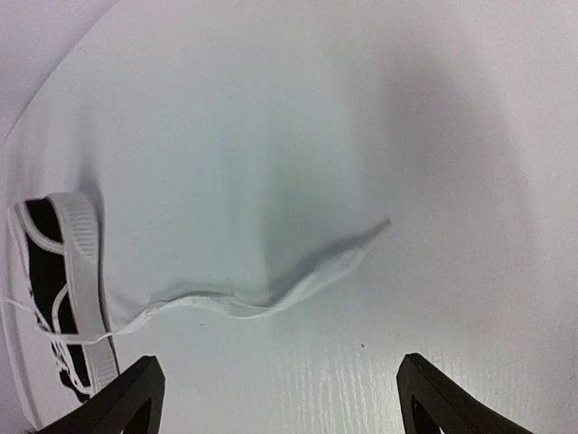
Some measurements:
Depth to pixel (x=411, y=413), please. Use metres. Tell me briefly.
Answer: Roughly 0.080 m.
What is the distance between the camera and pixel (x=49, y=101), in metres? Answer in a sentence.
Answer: It's about 0.382 m away.
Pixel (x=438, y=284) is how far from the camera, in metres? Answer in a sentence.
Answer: I'd say 0.134 m.
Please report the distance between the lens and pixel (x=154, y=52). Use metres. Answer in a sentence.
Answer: I'd say 0.244 m.
